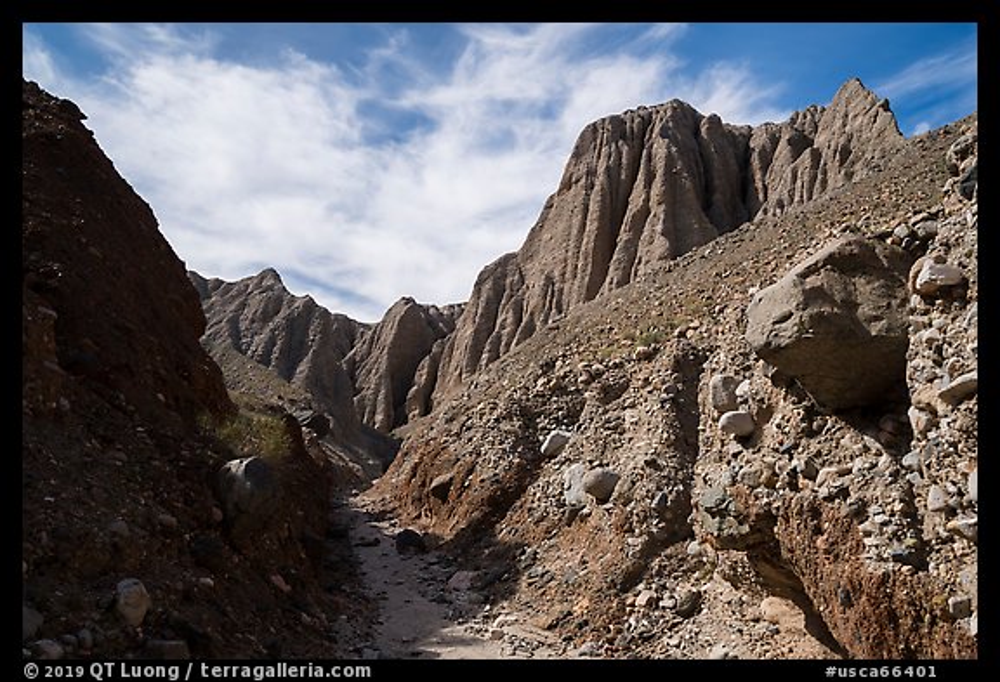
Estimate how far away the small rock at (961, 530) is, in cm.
621.1
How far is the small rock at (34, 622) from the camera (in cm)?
659.8
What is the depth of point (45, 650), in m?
6.438
